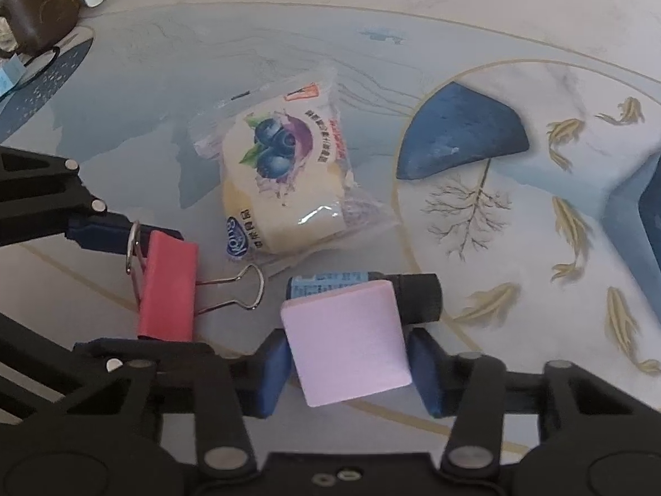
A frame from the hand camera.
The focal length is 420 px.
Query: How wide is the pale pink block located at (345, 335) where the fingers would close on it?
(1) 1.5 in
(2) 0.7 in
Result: (1)
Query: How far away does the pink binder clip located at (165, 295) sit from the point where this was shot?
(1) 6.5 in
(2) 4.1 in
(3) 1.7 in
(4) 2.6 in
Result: (1)
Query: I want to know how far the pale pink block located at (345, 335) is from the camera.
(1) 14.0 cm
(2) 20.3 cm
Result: (1)
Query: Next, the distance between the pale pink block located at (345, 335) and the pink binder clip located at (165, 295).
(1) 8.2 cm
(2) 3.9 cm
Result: (1)
